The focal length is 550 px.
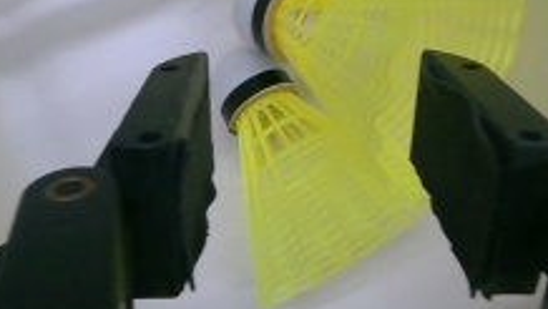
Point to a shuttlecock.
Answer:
[310,194]

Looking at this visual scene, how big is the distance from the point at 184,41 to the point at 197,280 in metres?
0.09

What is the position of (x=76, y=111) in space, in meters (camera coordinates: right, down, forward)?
(-0.072, -0.016, 0.199)

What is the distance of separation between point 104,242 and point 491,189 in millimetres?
55

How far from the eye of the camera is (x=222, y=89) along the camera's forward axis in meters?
0.19

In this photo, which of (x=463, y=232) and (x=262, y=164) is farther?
(x=262, y=164)

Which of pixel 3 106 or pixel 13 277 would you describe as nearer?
pixel 13 277

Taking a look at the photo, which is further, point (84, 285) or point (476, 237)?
point (476, 237)

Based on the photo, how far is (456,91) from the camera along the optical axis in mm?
94

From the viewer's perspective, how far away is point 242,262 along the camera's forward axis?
0.20m

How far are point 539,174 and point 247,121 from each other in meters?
0.11

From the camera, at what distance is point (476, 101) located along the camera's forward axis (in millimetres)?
89

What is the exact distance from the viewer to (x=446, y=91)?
9.7 centimetres

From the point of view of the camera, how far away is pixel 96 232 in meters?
0.07

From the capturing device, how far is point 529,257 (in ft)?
0.28

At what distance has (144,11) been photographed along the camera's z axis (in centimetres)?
20.1

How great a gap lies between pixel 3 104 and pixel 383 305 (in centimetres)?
15.6

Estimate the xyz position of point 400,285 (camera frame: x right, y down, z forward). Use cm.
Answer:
(4.6, 4.8, 20.3)
